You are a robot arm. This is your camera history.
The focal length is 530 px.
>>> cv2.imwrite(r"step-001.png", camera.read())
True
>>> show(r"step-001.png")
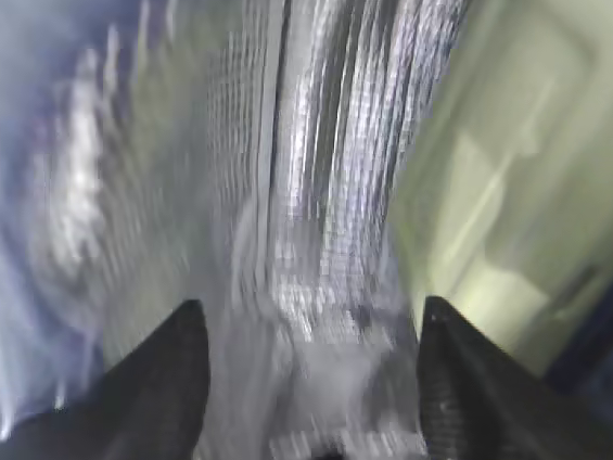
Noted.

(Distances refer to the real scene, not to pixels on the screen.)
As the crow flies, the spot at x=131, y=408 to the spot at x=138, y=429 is 0.1 inches.
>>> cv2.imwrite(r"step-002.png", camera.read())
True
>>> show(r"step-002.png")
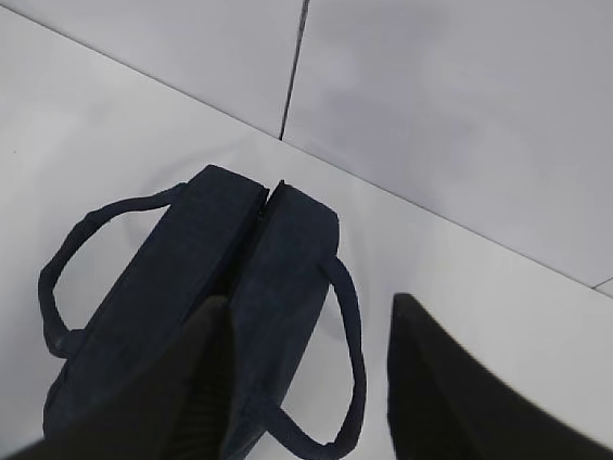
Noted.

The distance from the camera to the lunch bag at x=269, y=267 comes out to 14.8 inches.
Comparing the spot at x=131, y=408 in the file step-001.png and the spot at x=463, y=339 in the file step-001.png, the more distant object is the spot at x=463, y=339 in the file step-001.png.
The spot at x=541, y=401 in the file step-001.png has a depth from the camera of 3.1 inches.
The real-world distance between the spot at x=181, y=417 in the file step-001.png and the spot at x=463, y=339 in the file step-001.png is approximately 2.1 inches.
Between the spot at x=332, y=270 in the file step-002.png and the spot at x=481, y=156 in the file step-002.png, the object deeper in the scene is the spot at x=481, y=156 in the file step-002.png.
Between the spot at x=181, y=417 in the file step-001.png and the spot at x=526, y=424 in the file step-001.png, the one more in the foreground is the spot at x=526, y=424 in the file step-001.png.
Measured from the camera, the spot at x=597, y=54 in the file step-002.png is 14.3 inches away.
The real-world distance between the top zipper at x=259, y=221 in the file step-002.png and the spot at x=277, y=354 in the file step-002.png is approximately 3.9 inches.
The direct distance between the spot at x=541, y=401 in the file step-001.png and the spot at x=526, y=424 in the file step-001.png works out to 0.4 inches.
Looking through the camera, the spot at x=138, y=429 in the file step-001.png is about 3.0 inches away.
